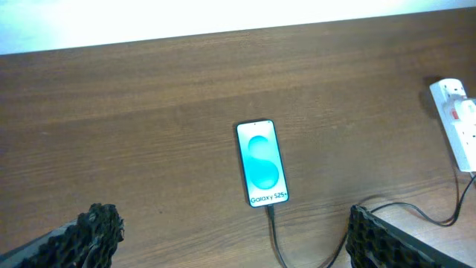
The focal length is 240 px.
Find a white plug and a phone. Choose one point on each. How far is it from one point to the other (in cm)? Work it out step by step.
White plug: pixel (455, 106), depth ≈ 50.3 cm
Phone: pixel (263, 170), depth ≈ 45.6 cm
Offset in the image plane ≈ 42.8 cm
Depth offset = 50.3 − 45.6 = 4.7 cm
Straight-line distance = √(offset in the image plane² + depth offset²) = √(42.8² + 4.7²) = 43.1 cm
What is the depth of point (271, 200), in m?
0.447
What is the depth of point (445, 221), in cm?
49.3
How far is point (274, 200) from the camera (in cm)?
44.7
